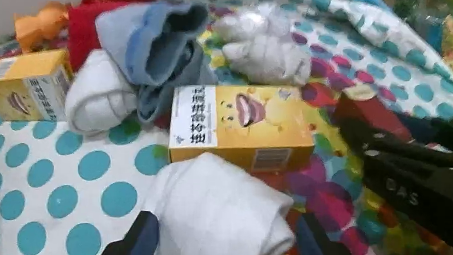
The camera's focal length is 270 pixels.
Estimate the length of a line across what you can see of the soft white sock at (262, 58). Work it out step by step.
Real size ≈ 7.2 cm
Endpoints: (224, 56), (310, 62)
Apparent size = √((310 − 224)² + (62 − 56)²) = 86 px
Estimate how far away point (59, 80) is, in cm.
17.1
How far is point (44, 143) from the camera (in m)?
0.184
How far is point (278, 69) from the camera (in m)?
0.198
